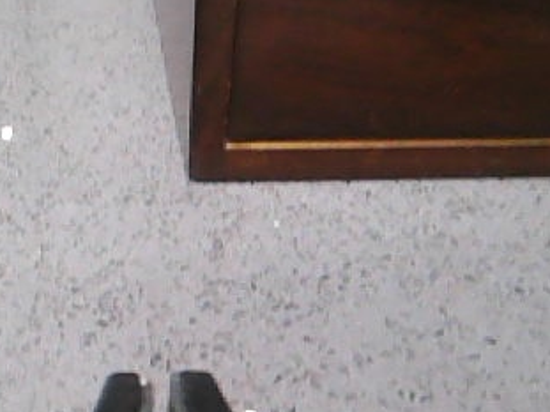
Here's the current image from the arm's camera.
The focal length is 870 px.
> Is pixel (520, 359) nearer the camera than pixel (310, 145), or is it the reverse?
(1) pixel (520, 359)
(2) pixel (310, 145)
(1) pixel (520, 359)
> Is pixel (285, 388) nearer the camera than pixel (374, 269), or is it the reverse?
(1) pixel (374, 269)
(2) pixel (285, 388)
(2) pixel (285, 388)
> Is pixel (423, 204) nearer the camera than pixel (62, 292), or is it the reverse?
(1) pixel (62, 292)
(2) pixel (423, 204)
(1) pixel (62, 292)
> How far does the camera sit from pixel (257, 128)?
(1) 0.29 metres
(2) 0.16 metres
(1) 0.29 metres
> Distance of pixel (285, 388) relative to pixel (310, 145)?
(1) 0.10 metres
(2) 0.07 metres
(1) 0.10 metres
